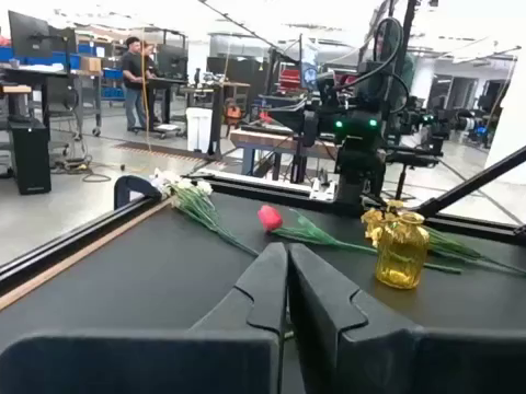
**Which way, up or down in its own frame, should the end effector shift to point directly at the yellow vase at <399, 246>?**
The gripper should go down.

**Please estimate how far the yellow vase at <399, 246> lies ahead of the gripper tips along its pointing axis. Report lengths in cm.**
Close to 32.4 cm.

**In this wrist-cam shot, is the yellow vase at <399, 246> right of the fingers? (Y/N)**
Y.

